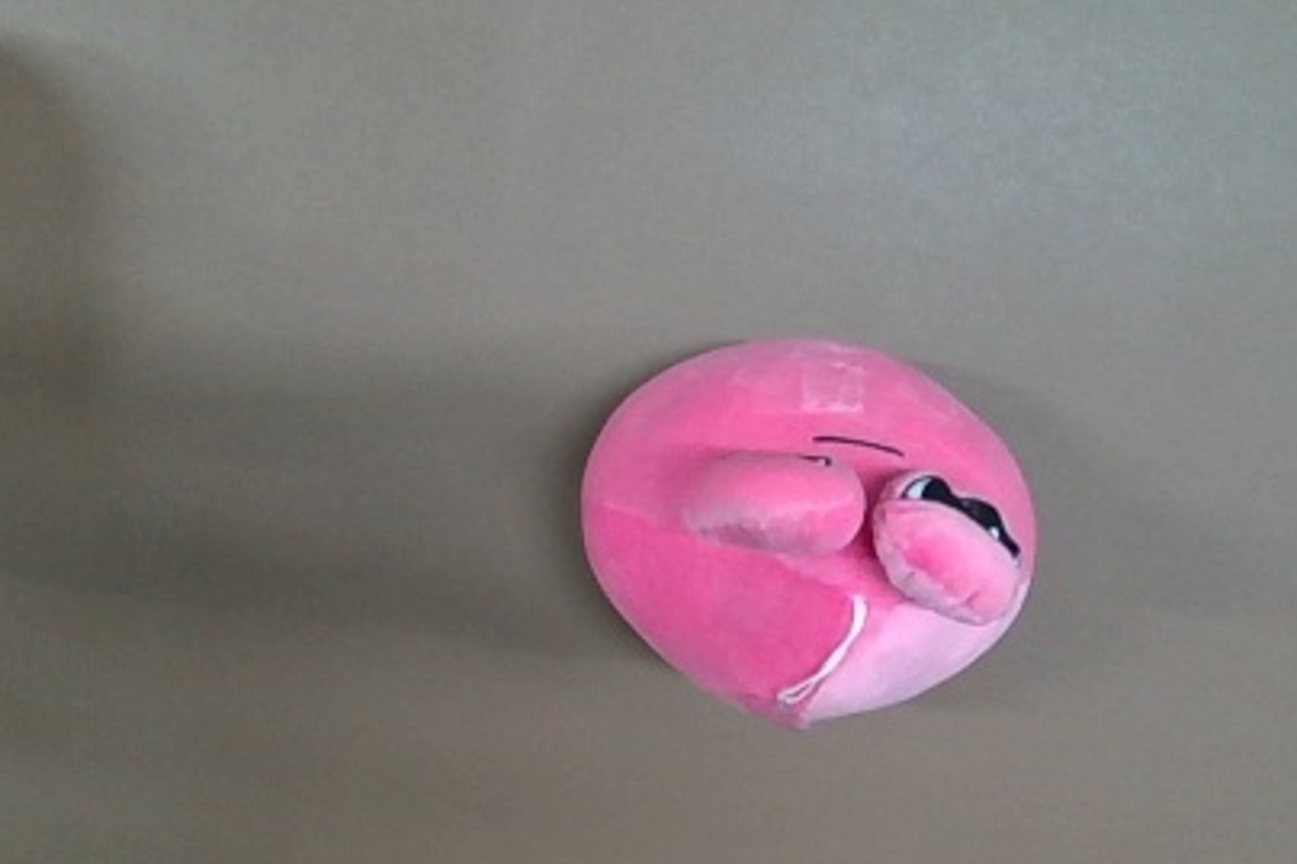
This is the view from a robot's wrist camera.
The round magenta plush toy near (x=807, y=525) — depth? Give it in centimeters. 39.8 cm
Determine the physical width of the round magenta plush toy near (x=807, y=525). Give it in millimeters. 168 mm
